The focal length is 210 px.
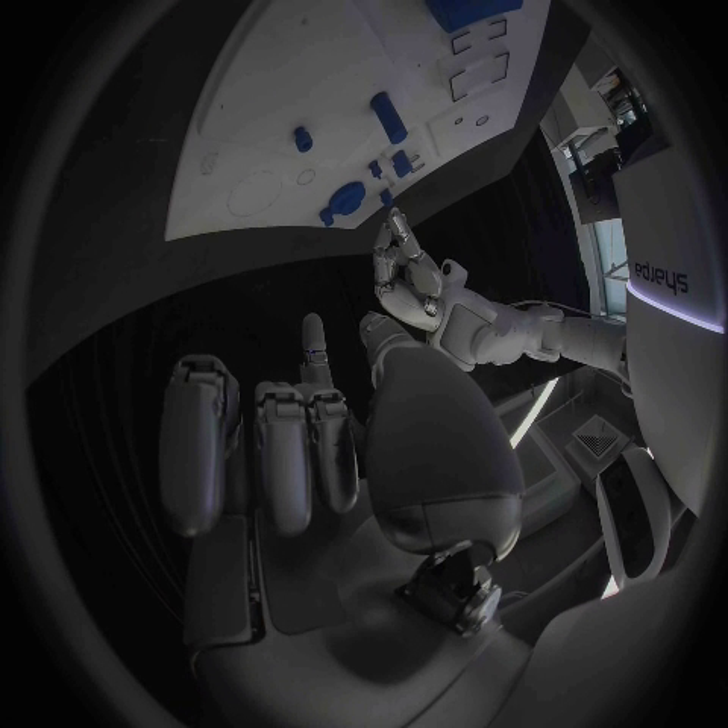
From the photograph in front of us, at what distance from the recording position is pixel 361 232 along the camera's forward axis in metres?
0.50

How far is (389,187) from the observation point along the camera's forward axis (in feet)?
1.05

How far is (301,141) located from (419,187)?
1.184 feet

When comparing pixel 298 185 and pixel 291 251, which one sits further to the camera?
pixel 291 251

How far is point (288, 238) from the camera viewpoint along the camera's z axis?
1.063ft

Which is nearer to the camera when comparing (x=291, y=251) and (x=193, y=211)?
(x=193, y=211)

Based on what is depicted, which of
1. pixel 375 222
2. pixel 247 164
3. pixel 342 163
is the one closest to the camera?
pixel 247 164

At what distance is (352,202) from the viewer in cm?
27.8

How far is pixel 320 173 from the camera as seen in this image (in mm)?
202

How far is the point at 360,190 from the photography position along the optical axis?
26.6 cm

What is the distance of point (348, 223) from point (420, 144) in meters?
0.21

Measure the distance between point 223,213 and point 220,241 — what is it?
0.06 meters

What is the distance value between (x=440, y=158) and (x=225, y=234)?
1.175ft

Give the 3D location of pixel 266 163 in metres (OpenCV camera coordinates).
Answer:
(-0.087, -0.150, 0.142)

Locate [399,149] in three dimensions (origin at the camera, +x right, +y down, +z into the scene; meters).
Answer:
(0.053, -0.226, 0.208)

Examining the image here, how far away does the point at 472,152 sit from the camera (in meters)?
0.28

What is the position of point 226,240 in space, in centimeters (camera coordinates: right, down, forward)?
(-17.5, -13.1, 21.6)

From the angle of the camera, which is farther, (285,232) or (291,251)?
(291,251)

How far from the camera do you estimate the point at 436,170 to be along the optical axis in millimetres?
321

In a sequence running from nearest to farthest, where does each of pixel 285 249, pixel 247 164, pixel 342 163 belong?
pixel 247 164 → pixel 342 163 → pixel 285 249

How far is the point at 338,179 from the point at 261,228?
120 mm

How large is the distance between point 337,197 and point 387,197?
0.390 feet

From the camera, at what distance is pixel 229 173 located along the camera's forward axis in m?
0.13
